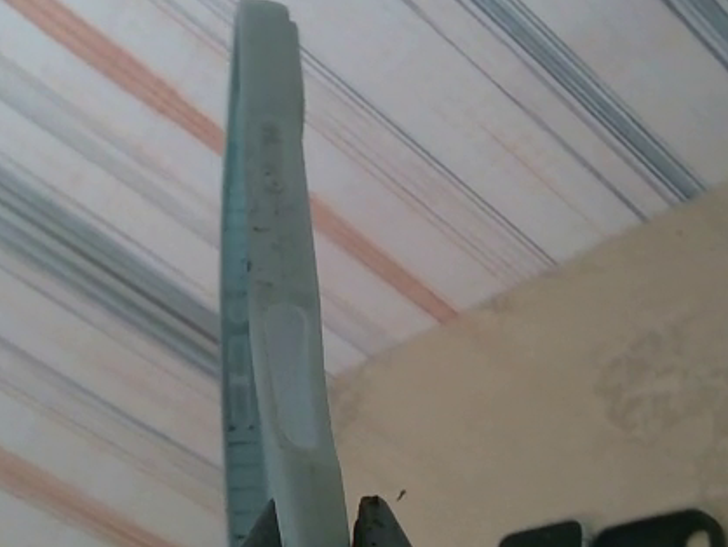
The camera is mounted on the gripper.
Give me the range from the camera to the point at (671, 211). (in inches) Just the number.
20.6
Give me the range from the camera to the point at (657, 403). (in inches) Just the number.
16.5
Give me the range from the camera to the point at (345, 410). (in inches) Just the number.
30.7
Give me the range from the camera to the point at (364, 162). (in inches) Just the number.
23.3
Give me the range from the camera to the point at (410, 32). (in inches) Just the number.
19.2
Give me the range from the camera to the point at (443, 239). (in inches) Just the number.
24.7
